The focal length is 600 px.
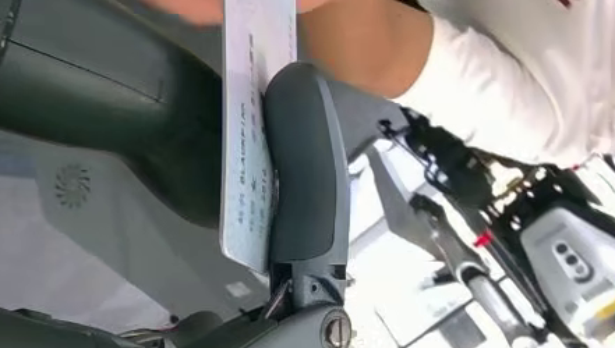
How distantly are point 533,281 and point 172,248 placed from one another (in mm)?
1308

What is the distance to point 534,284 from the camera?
6.299 ft

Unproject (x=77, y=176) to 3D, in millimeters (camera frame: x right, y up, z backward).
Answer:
(-436, -4, -1119)

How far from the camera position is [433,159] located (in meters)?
2.029

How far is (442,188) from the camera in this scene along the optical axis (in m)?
2.032

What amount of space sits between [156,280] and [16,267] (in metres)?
1.468

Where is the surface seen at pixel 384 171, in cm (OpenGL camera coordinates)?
(46.6, 0.7, -372.7)

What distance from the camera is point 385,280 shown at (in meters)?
5.527

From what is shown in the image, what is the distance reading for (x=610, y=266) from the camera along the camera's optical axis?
1730 millimetres

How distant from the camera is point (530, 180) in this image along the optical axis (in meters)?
1.924

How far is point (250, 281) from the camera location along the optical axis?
1109 mm

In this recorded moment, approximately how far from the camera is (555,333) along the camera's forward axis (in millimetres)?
1917

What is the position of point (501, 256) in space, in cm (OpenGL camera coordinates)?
(65.0, -28.2, -203.5)

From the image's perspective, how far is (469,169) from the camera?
196.2 centimetres
